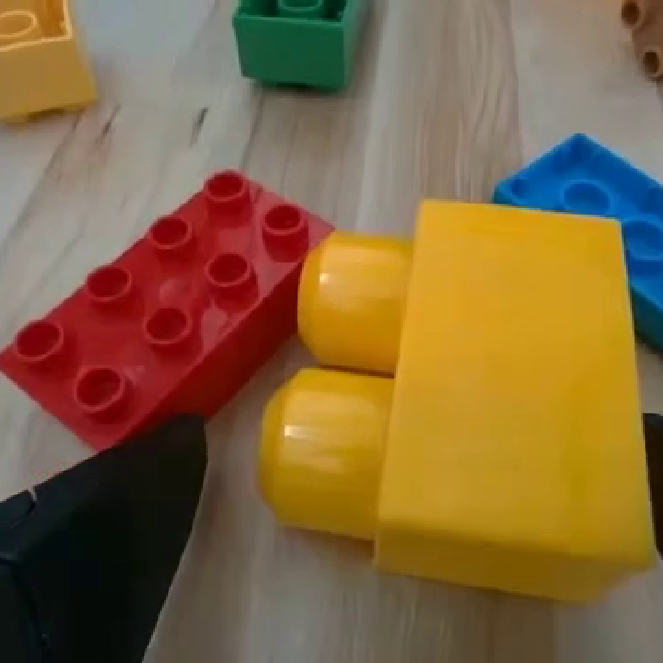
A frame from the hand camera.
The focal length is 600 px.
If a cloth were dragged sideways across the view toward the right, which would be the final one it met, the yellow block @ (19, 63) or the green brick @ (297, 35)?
The green brick

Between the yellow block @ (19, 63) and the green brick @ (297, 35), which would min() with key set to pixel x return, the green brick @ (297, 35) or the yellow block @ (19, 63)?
The yellow block

